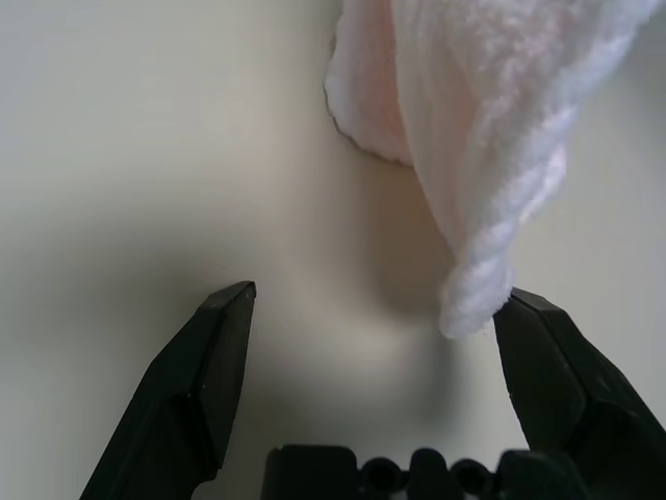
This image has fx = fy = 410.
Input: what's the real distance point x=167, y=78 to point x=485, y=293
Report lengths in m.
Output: about 0.134 m
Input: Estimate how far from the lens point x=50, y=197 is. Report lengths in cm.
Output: about 12.5 cm
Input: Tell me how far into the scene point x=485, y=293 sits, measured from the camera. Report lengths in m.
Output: about 0.096 m
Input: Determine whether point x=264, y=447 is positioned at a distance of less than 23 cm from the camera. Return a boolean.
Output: true
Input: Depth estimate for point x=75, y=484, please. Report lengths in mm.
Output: about 104 mm
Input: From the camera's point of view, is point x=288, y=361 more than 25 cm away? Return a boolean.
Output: false
